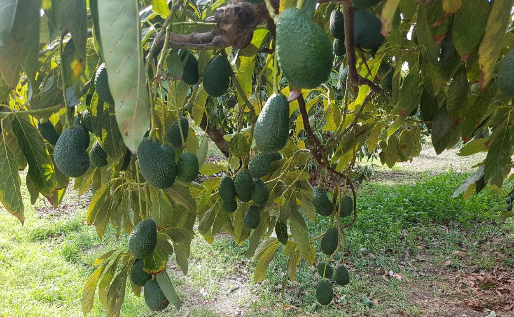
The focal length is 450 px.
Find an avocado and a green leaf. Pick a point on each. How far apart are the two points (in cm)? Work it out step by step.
Avocado: at (303, 43), depth ≈ 57.1 cm
Green leaf: at (35, 155), depth ≈ 94.6 cm
Offset across the image ≈ 54.4 cm
Depth offset = 94.6 - 57.1 = 37.5 cm
Distance = √(offset across the image² + depth offset²) = √(54.4² + 37.5²) = 66.1 cm
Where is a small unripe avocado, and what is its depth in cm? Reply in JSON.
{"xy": [273, 124], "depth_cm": 66.0}
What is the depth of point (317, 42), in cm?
57.7
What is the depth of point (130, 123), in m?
0.532
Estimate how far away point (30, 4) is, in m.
0.655
